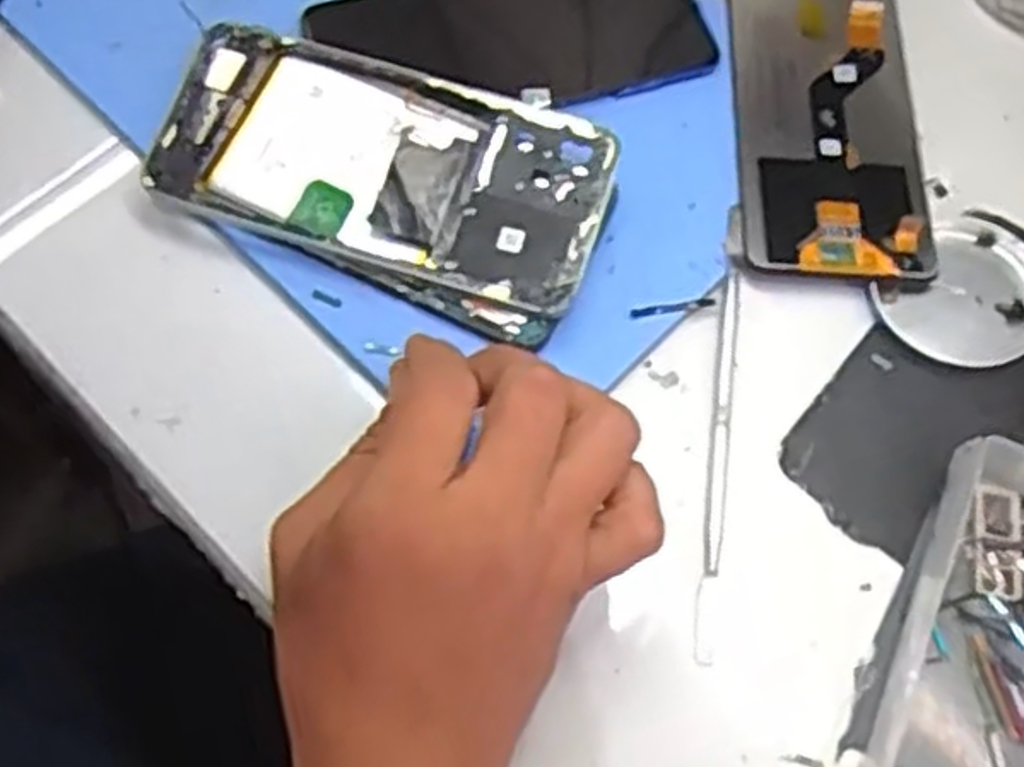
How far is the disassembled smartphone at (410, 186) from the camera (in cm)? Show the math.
Edge pixels: (182, 80), (592, 253)
True span across the view ~ 16.1 cm
Apparent span = sqrt((592 - 182)**2 + (253 - 80)**2) = 445 px
Focal length ~ 1130 px
Depth = focal length * true span / apparent span = 1130 * 16.1 / 445 = 40.9 cm
